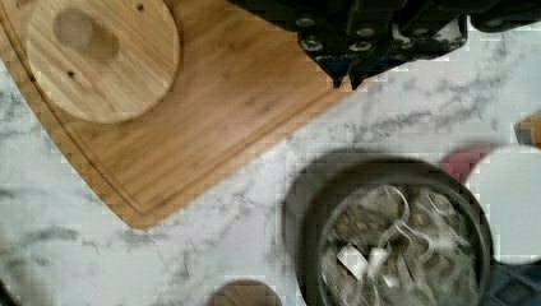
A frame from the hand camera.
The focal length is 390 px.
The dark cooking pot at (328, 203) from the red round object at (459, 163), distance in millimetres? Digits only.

180

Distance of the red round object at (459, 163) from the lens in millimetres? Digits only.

403

